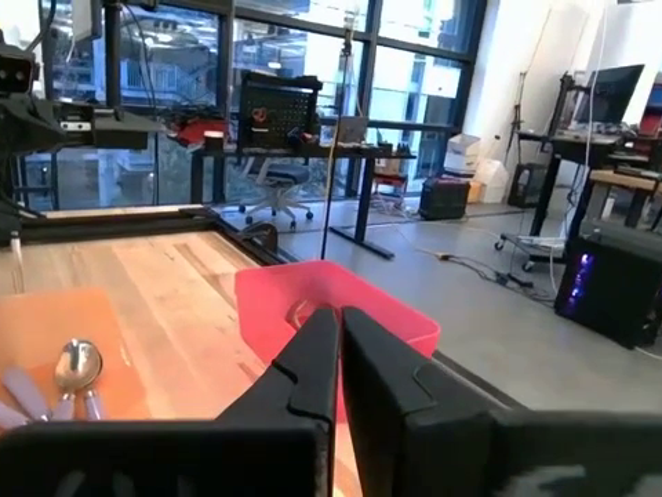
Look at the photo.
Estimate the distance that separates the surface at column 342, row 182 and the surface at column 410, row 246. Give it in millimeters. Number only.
1101
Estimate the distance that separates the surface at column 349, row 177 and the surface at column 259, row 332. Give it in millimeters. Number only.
4194
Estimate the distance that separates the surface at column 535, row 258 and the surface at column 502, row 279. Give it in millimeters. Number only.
536
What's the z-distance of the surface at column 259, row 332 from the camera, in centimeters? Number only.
43.1
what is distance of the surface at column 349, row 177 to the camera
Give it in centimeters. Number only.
454.2
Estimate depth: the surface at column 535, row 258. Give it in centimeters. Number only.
364.4
